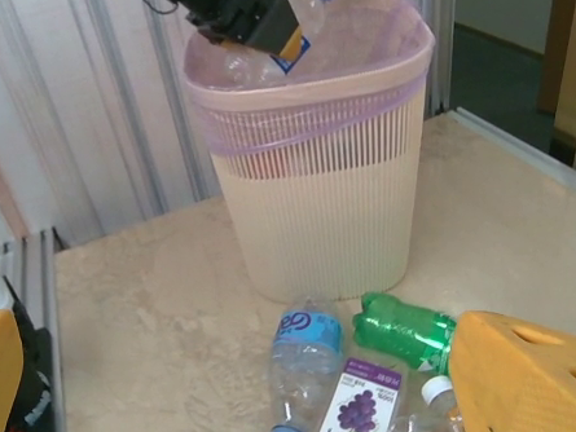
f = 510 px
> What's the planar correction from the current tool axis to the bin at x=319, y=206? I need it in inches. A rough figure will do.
Right: 3 in and down: 8 in.
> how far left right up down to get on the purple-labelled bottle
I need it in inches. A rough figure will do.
Right: 4 in and down: 13 in.
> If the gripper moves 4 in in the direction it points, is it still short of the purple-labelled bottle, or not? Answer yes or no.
Yes.
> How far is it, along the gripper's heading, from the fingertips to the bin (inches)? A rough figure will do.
14 in.
